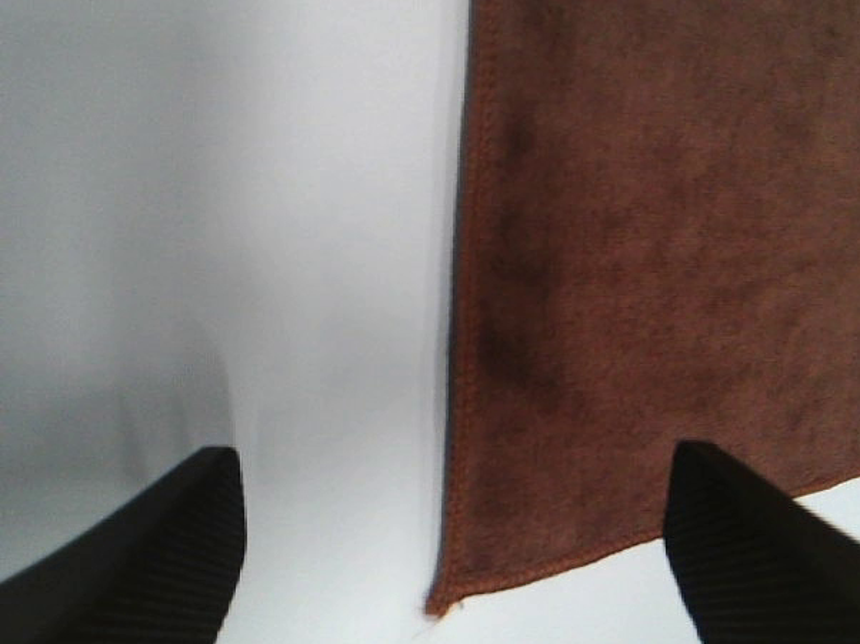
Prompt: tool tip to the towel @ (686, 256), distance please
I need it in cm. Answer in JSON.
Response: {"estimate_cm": 10.1}

